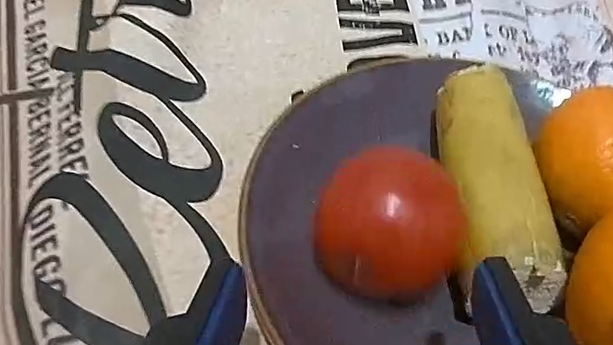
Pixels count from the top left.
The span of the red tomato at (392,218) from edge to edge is 4.6 centimeters.
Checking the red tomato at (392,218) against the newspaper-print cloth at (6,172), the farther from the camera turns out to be the newspaper-print cloth.
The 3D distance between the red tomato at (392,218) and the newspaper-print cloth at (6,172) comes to 17.3 centimeters.
